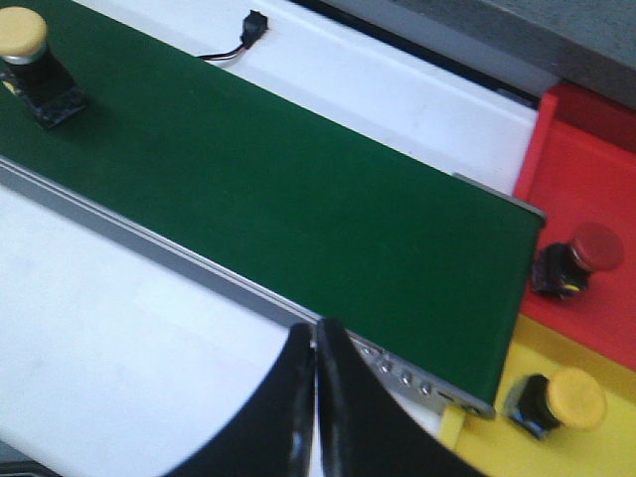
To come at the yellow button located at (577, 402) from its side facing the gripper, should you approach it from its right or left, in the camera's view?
Left.
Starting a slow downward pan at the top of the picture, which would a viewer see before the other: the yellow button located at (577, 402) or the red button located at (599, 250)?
The red button.
